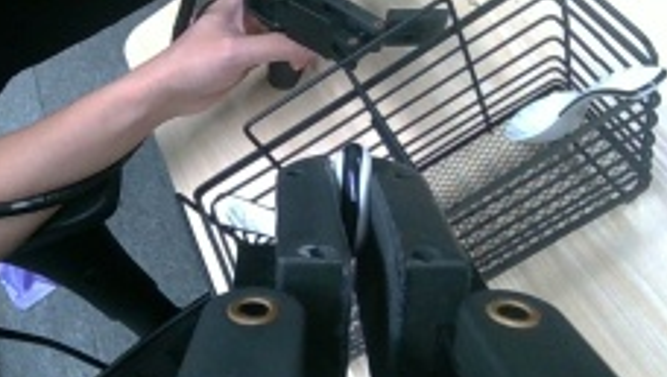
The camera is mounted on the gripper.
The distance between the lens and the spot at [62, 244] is 537 millimetres.
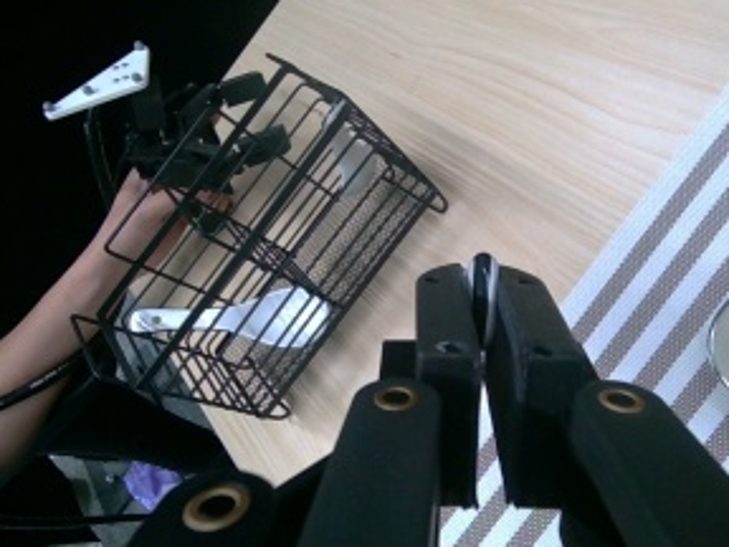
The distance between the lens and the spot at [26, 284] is 1370 millimetres.
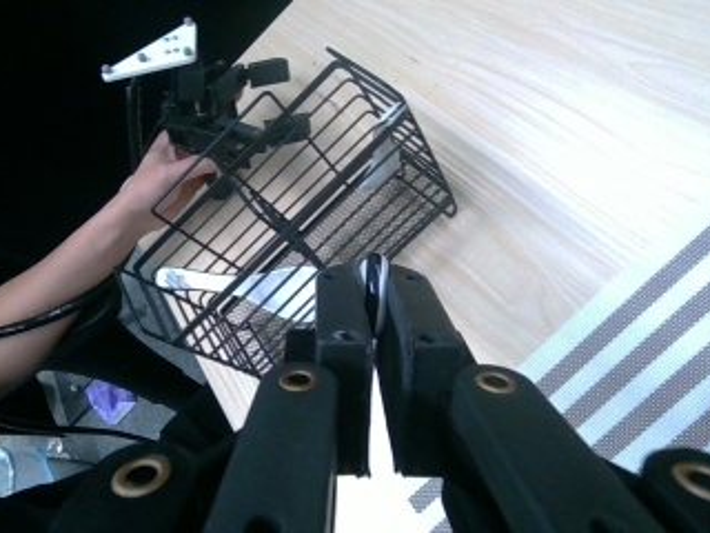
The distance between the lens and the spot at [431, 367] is 76 millimetres.
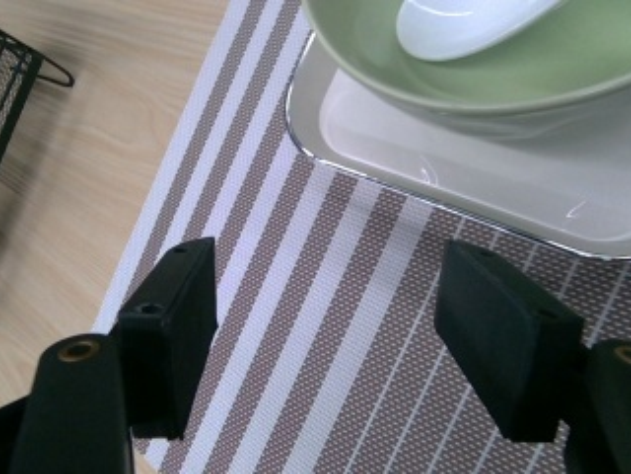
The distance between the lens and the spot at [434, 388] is 159 millimetres.
